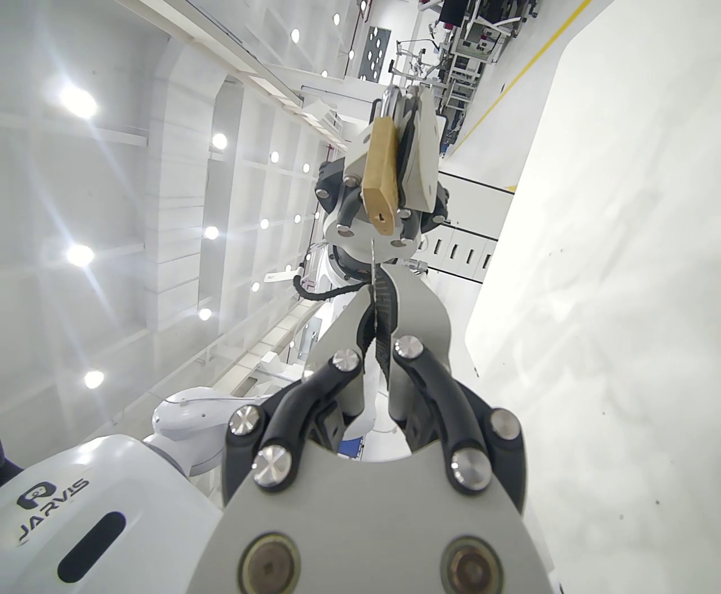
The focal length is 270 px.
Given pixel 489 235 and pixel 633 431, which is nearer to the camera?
pixel 633 431

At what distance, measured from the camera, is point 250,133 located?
395.1cm

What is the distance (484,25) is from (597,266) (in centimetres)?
471.2

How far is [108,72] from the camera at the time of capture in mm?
2083

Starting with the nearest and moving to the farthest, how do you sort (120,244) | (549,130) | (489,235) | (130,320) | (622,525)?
(622,525) → (549,130) → (489,235) → (120,244) → (130,320)

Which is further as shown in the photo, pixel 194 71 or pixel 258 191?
pixel 258 191

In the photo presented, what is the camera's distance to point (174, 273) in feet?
10.94

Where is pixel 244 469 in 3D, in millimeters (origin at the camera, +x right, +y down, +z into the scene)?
(-28, 45, 61)

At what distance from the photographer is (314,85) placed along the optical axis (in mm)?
4227

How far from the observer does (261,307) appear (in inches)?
217.95

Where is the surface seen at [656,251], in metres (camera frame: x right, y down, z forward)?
(0.230, -0.022, 0.199)

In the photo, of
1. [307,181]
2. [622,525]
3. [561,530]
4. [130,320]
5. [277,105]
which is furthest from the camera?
[307,181]

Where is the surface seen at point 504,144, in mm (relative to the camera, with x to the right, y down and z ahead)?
(1456, -1395, 2742)

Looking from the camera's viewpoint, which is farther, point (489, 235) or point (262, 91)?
point (262, 91)

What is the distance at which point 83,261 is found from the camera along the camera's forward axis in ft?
7.72

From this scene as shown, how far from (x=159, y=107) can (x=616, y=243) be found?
372.0cm

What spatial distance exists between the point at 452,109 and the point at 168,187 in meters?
4.96

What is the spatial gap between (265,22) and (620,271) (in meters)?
4.91

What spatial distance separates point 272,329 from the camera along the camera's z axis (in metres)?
5.93

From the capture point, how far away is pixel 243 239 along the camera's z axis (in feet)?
14.71

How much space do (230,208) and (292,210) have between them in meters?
1.70

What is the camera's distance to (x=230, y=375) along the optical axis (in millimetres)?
4793

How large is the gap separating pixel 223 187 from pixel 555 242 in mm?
4278
